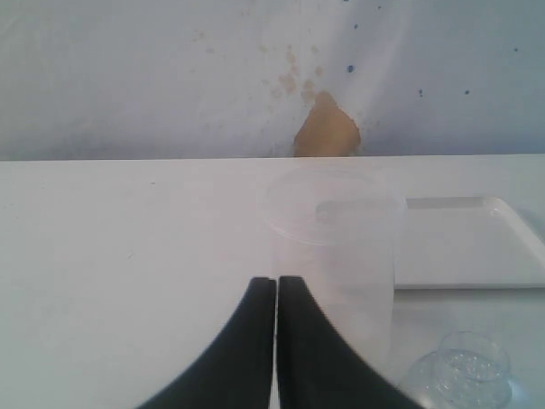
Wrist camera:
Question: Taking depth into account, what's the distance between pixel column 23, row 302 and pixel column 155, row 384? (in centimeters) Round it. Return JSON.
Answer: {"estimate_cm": 17}

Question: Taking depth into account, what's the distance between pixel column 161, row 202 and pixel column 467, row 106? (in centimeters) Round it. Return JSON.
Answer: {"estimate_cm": 49}

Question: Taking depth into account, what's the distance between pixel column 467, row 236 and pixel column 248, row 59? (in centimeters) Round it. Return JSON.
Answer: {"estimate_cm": 40}

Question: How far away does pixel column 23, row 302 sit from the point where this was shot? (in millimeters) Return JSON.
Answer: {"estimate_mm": 415}

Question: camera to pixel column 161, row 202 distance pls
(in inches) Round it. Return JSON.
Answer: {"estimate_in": 23}

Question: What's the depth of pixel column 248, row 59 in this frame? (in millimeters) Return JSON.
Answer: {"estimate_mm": 665}

